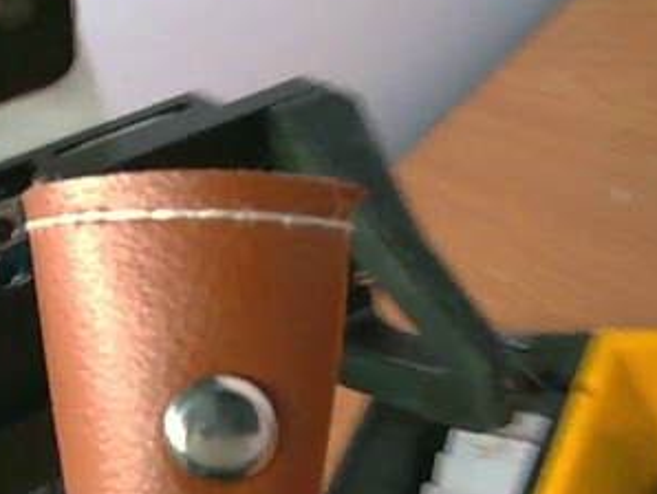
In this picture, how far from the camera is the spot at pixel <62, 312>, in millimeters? 54 mm
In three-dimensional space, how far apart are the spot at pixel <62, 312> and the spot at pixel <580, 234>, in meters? 0.579 m
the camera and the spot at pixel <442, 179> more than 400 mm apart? yes
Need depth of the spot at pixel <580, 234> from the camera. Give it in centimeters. 60.4 cm
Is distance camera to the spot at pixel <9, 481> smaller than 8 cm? no
